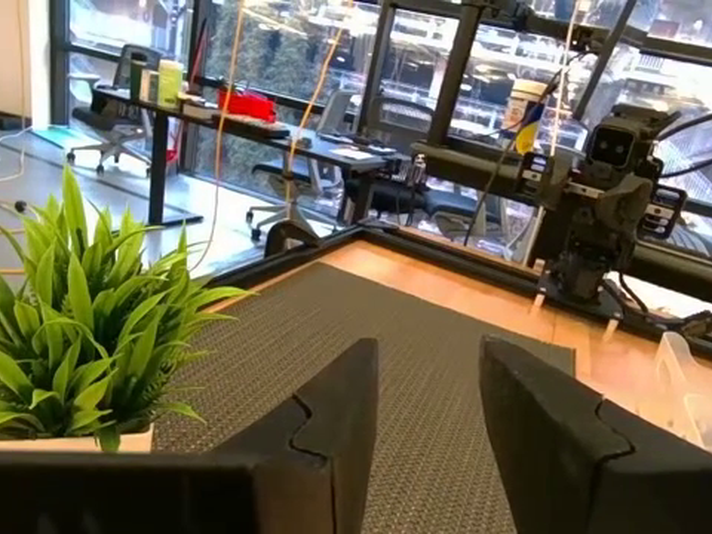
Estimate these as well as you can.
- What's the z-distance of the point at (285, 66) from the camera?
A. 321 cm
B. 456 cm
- A
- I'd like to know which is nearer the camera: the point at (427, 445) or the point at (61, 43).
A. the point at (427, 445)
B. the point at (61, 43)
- A
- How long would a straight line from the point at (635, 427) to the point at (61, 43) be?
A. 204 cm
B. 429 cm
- B
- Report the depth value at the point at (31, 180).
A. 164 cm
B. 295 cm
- B
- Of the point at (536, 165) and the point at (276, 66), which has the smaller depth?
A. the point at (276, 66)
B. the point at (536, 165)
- B
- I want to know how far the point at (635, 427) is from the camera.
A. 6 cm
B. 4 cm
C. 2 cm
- A
